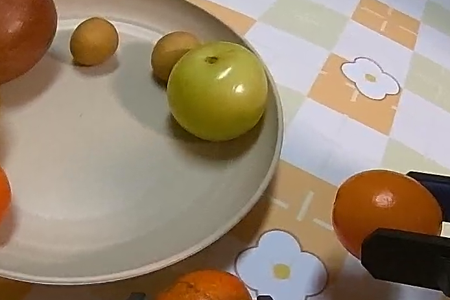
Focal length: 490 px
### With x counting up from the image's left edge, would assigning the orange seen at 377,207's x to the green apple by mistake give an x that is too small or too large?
Too large.

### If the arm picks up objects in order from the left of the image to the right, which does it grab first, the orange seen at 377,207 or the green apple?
The green apple.

